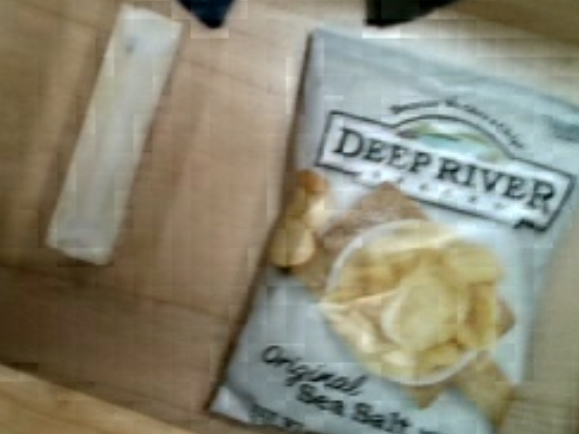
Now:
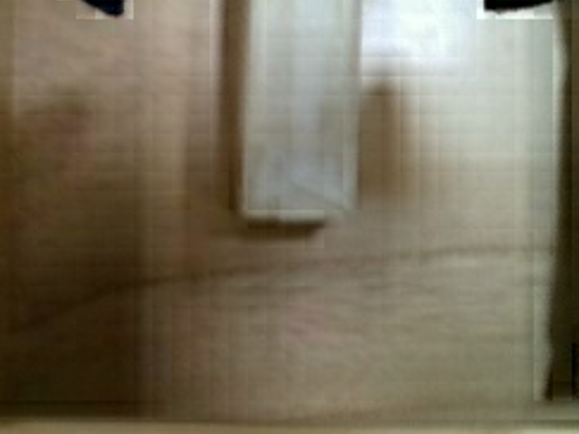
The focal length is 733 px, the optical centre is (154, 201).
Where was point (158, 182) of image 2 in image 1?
[19, 206]
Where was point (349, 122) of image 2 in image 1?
[119, 212]
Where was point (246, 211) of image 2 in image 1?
[49, 242]
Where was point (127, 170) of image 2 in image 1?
[3, 192]
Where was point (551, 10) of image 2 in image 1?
[283, 178]
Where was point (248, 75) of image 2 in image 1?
[73, 166]
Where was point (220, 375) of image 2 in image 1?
[19, 333]
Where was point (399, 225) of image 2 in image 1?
[152, 278]
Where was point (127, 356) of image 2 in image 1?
out of view
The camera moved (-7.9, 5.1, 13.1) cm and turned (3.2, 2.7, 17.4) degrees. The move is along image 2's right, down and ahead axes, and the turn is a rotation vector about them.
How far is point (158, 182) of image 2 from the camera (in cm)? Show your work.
Same point in image 1: (19, 206)
Lens distortion: small
Without the rotation = (19, 206) rotated by (-3.2, -2.7, -17.4) degrees = (-3, 293)
Shift in x = -3 − 158 = -161 px
Pixels from centre = -3 − 154 = -157 px
Depth = (focal length × move right − pixels from centre × move ahead) / shift = (733 × (-7.9) − (-157) × 13.1) / (-161) = (-5790.7 − (-2056.7)) / (-161) = -3734 / (-161) = 23.2 cm
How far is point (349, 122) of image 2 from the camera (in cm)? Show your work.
Same point in image 1: (119, 212)
Lens distortion: small
Without the rotation = (119, 212) rotated by (-3.2, -2.7, -17.4) degrees = (96, 268)
Shift in x = 96 − 349 = -253 px
Pixels from centre = 96 − 154 = -58 px
Depth = (focal length × move right − pixels from centre × move ahead) / shift = (733 × (-7.9) − (-58) × 13.1) / (-253) = (-5790.7 − (-759.8)) / (-253) = -5030.9 / (-253) = 19.9 cm
